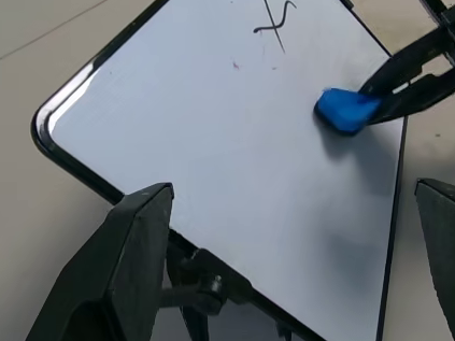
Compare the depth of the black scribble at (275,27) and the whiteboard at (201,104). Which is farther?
the black scribble
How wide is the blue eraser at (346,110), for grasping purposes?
~0.03 metres
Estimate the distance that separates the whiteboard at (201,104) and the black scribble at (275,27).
~0.10 metres
